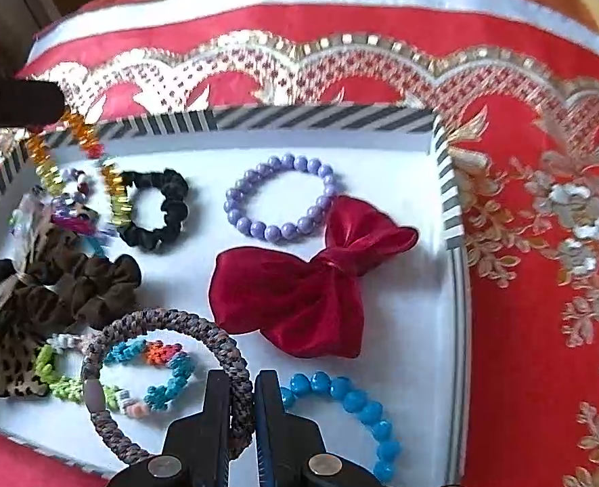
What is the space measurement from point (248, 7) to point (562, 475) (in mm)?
404

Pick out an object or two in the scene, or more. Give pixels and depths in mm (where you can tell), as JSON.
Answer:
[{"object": "grey braided cord bracelet", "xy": [160, 379]}, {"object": "striped-rim white tray", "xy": [448, 203], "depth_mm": 207}]

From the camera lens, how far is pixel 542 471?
14.7 cm

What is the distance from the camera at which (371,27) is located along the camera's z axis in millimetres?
307

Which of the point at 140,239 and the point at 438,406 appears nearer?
the point at 438,406

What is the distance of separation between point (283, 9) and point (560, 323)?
31.4cm

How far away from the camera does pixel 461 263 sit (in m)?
0.18

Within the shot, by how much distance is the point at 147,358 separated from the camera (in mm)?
195

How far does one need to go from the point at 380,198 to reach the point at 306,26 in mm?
172

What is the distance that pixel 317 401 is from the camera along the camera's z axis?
17.8 cm

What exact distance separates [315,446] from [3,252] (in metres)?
0.29

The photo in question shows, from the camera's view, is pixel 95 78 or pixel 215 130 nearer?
pixel 215 130

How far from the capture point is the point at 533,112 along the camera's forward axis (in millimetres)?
267

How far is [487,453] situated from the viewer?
0.516 feet

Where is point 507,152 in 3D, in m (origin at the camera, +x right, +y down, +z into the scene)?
(0.147, -0.064, 0.261)

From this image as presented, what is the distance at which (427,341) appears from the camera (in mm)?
191

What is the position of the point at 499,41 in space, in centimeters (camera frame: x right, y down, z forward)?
(16.7, -16.3, 28.3)
